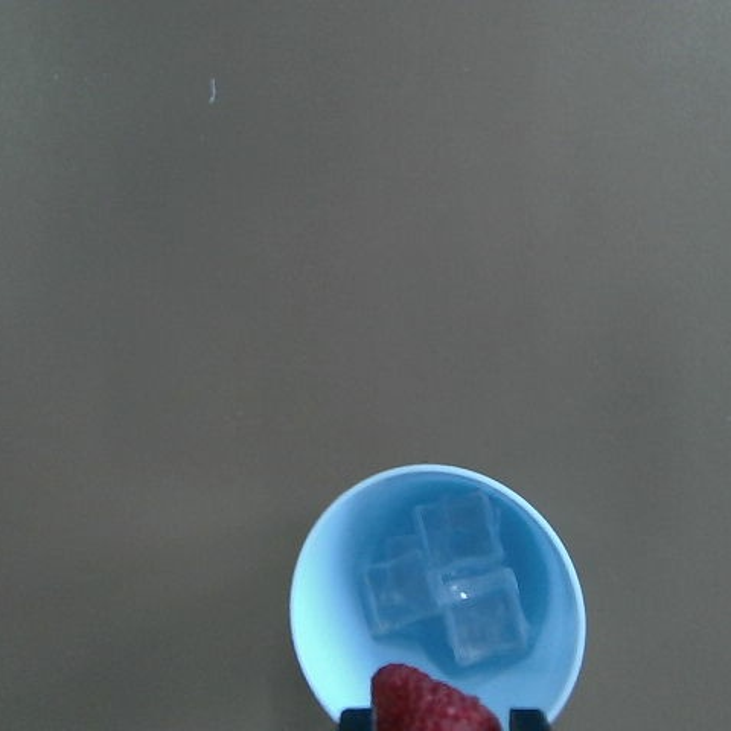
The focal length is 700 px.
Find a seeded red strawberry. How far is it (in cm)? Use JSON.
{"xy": [411, 701], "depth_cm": 15.5}
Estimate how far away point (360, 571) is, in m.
0.235
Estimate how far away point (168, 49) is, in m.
0.317
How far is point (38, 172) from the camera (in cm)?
32.2
